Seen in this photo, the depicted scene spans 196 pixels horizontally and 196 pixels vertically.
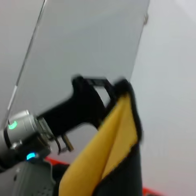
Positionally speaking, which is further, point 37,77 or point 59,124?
point 37,77

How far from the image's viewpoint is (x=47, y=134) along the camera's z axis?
36.4 centimetres

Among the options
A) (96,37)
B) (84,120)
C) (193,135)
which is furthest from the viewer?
(96,37)

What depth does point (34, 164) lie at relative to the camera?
1.714 ft

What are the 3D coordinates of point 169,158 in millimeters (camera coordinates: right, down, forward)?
(208, 178, 730)

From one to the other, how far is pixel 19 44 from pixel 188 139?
559mm

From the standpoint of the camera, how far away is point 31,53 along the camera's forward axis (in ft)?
2.471

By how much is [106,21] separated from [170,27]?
22.9 centimetres

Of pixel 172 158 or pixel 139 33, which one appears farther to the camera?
pixel 139 33

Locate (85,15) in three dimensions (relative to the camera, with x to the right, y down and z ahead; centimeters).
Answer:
(-4.2, -28.9, 86.5)

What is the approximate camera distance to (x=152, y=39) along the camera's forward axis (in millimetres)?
942

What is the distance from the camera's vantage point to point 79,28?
0.848 meters

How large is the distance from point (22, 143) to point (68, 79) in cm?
47.9

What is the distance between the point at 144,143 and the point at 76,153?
0.741 feet

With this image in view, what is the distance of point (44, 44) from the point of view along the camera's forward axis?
2.548 ft

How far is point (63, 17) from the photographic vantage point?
0.819 meters

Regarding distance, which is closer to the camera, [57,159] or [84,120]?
[84,120]

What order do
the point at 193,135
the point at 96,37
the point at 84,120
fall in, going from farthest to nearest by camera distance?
the point at 96,37, the point at 193,135, the point at 84,120

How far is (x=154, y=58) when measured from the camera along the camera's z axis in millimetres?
903

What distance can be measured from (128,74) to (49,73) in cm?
32.2

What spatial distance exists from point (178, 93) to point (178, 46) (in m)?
0.169

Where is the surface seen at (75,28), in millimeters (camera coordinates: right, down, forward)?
(-77, -235, 840)

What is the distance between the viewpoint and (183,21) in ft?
2.839
